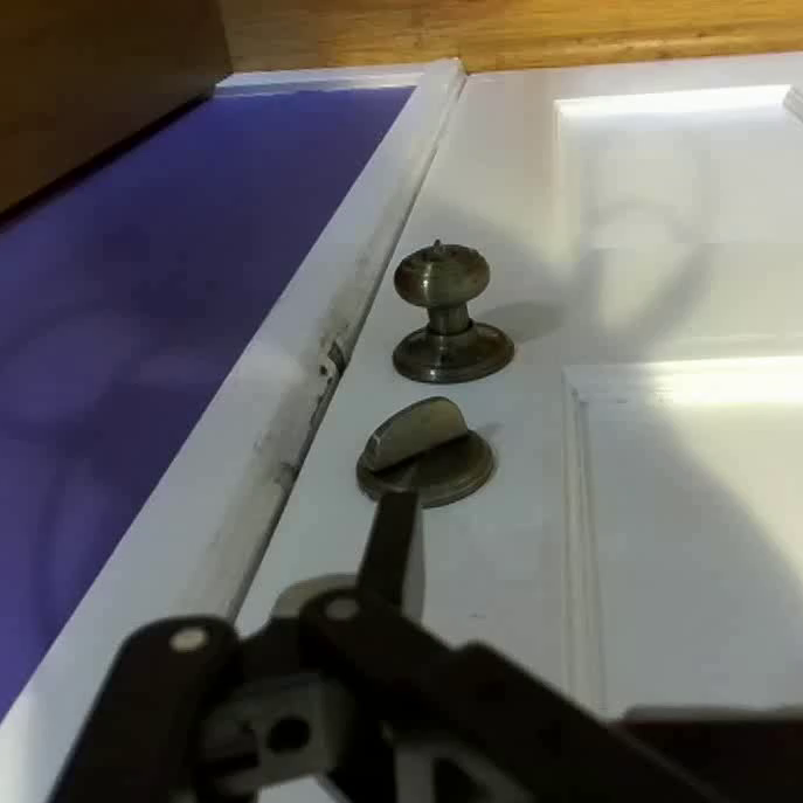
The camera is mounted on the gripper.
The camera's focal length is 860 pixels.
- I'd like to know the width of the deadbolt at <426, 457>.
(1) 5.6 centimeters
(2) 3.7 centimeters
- 1
